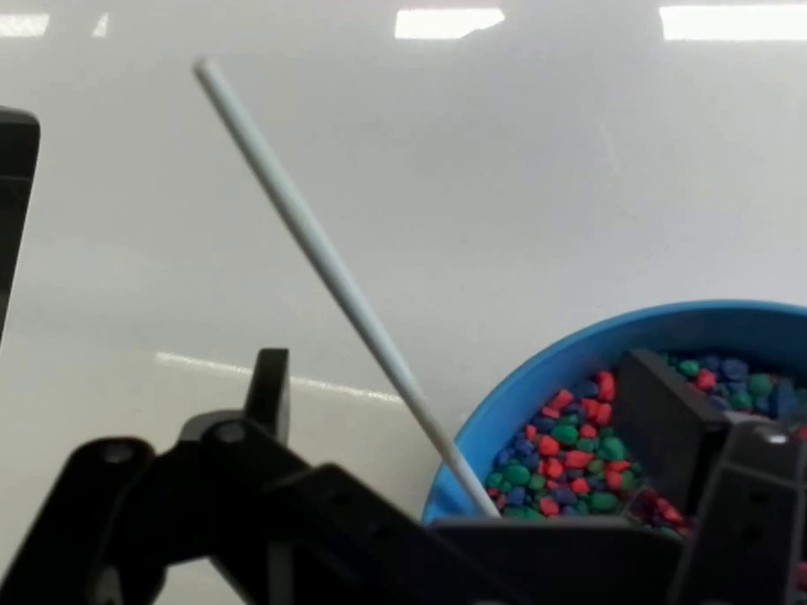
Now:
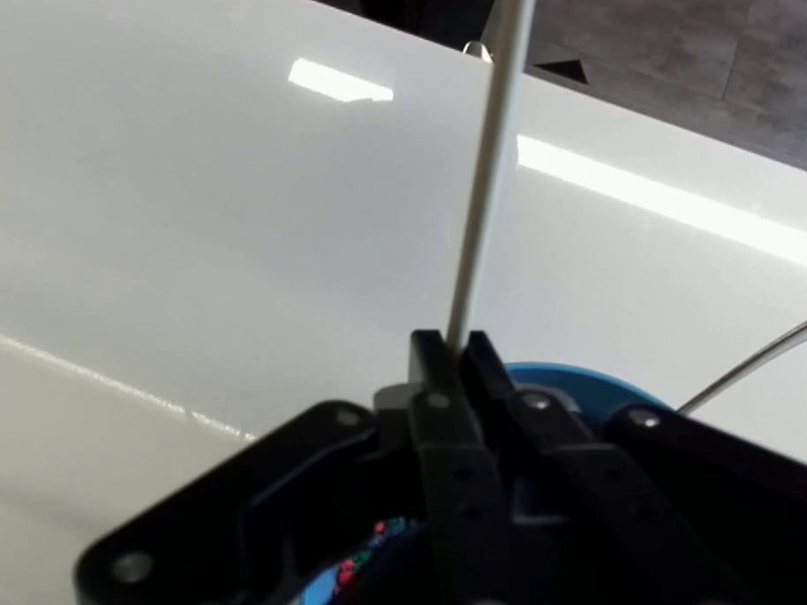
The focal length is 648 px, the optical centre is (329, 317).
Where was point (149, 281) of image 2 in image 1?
[216, 303]
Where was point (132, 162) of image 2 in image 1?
[175, 185]
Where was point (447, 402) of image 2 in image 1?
on the gripper
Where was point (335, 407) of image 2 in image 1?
on the gripper
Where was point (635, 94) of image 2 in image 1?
out of view
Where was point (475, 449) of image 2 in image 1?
on the gripper
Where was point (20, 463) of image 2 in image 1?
hidden
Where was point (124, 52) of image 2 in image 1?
[143, 74]
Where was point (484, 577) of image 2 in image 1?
on the gripper
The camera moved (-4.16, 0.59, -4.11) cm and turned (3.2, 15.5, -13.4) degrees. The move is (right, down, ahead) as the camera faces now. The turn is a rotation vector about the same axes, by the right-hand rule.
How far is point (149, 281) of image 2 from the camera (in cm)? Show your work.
Match in image 1: (216, 303)
Lens distortion: small
With the camera's turn undone = (216, 303) rotated by (-3.2, -15.5, 13.4) degrees = (26, 290)
Shift in x = 26 − 149 = -123 px
Pixels from centre = 26 − 329 = -303 px
Depth = (focal length × move right − pixels from centre × move ahead) ÷ shift = (648 × (-4.16) − (-303) × (-4.11)) ÷ (-123) = (-2695.68 − 1245.33) ÷ (-123) = -3941.01 ÷ (-123) = 32.0 cm
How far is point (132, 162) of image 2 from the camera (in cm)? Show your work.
Match in image 1: (175, 185)
Lens distortion: small
With the camera's turn undone = (175, 185) rotated by (-3.2, -15.5, 13.4) degrees = (12, 154)
Shift in x = 12 − 132 = -120 px
Pixels from centre = 12 − 329 = -317 px
Depth = (focal length × move right − pixels from centre × move ahead) ÷ shift = (648 × (-4.16) − (-317) × (-4.11)) ÷ (-120) = (-2695.68 − 1302.87) ÷ (-120) = -3998.55 ÷ (-120) = 33.3 cm
